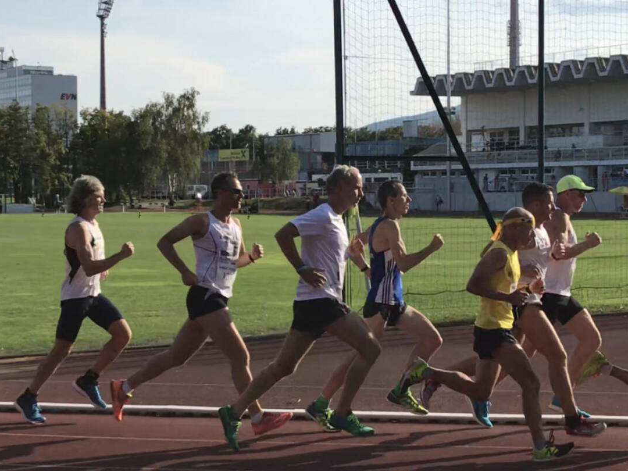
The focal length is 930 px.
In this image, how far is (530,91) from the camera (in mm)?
16298

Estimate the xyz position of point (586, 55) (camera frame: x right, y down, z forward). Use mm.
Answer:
(4085, -2700, 13740)

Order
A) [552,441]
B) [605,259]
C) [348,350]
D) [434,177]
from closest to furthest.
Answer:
[552,441] < [348,350] < [434,177] < [605,259]

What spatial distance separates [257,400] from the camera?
24.5 feet

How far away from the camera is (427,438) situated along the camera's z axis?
679 centimetres

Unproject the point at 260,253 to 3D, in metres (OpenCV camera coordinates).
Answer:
(-0.41, 0.13, 7.05)

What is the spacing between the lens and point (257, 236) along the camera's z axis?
37934 mm

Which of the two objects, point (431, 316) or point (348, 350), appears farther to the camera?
point (431, 316)

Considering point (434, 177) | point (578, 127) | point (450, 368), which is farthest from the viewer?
point (578, 127)

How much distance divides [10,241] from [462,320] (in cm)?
2622

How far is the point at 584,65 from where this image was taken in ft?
56.0

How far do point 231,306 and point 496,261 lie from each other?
10.1 metres

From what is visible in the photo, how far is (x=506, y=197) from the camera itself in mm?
15540

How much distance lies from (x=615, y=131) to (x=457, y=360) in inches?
2367

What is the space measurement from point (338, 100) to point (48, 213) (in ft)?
238

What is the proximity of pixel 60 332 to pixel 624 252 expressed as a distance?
24.9 m

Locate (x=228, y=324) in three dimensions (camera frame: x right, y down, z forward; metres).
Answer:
(-0.60, 0.63, 6.61)

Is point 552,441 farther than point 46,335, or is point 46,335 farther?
point 46,335

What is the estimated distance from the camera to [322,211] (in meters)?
6.44

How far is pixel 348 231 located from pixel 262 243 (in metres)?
22.6

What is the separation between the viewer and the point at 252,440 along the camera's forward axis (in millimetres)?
6769

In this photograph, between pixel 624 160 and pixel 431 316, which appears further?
pixel 624 160

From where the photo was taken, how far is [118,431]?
706 cm
